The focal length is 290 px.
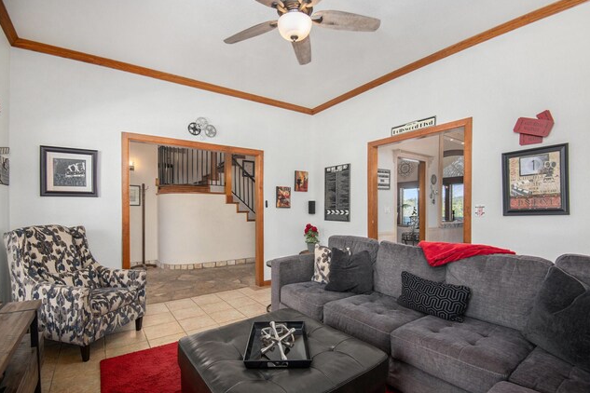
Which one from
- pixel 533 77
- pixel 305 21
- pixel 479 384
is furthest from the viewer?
pixel 533 77

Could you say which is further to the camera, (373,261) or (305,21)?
(373,261)

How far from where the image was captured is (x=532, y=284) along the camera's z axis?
1.83 metres

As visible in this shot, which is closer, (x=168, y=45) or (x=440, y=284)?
(x=440, y=284)

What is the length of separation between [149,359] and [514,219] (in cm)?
344

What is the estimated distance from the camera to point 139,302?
2906 mm

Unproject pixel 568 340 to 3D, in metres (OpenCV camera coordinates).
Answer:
(1.35, 0.71, 1.45)

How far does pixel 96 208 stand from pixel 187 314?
1.64m

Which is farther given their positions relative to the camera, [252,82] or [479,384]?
[252,82]

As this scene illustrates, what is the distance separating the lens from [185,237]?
19.2 ft

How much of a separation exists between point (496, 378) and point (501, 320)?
24.2 inches

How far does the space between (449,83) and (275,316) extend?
3049 mm

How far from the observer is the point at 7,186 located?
116 inches

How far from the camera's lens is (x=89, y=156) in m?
3.40

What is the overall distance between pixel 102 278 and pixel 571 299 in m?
3.71

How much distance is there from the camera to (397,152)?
488 centimetres

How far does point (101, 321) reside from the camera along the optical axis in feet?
8.17

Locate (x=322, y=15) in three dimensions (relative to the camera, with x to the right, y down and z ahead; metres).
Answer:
(0.20, -1.32, 2.14)

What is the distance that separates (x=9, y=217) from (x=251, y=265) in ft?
13.1

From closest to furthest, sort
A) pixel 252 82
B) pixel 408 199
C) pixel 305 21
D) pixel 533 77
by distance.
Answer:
pixel 305 21 < pixel 533 77 < pixel 252 82 < pixel 408 199

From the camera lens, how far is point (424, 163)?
5755 mm

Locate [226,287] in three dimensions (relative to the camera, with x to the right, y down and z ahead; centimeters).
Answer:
(-106, 142, 458)

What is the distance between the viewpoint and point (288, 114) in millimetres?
5068
